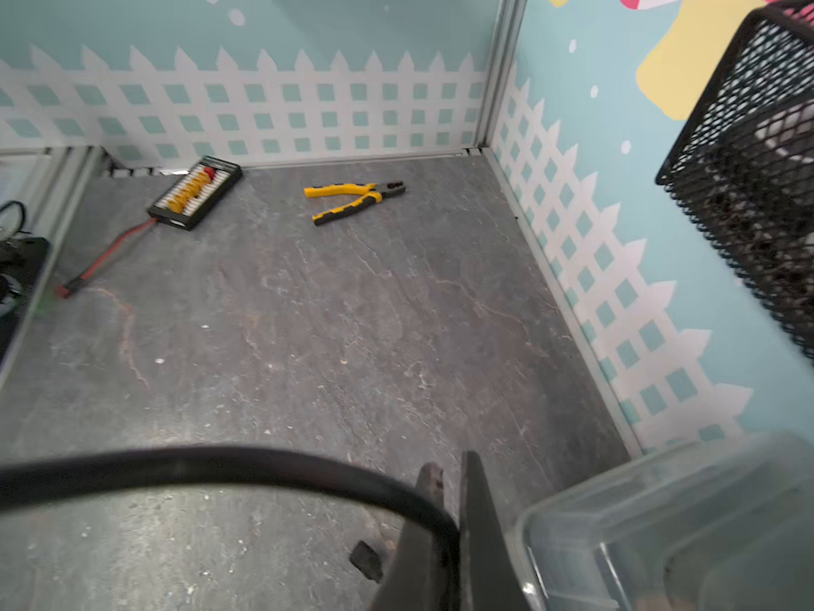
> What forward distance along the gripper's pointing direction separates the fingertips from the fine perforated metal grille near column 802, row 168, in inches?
It's 3.7 in.
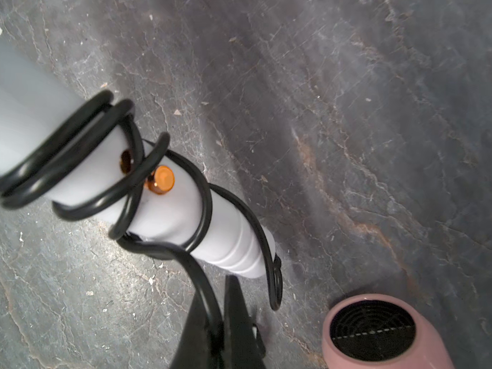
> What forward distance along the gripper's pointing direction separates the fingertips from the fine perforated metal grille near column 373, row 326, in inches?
It's 1.7 in.
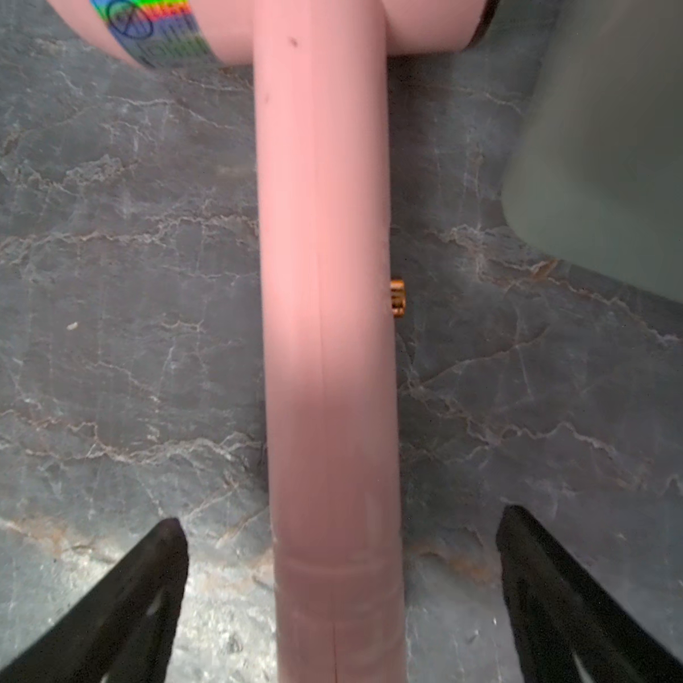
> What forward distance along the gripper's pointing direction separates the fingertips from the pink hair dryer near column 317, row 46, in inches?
It's 1.5 in.
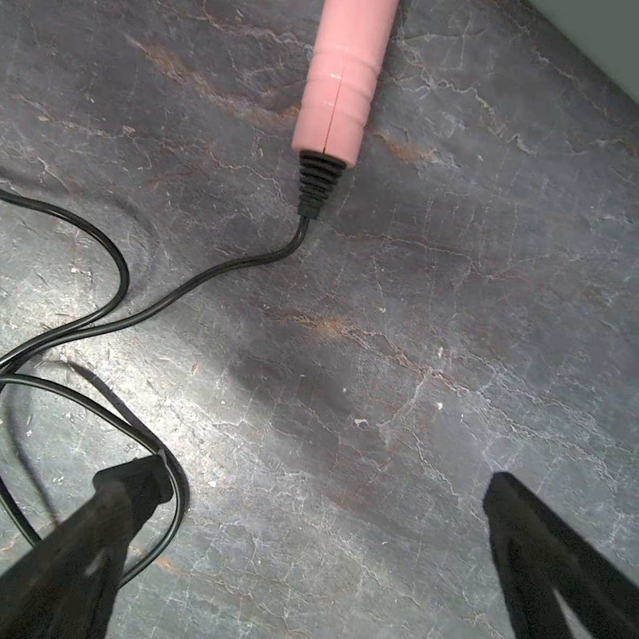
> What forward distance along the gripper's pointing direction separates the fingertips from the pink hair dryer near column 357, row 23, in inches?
It's 5.3 in.
